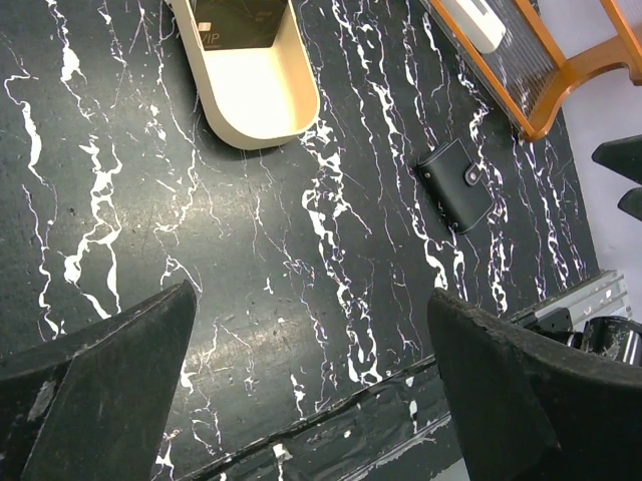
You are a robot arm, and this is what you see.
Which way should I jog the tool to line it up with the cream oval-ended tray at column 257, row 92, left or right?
Left
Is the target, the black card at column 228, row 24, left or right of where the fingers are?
Left
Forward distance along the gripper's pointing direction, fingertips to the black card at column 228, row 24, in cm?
28.5 cm
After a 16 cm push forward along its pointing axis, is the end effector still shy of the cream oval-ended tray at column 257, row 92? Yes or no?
Yes
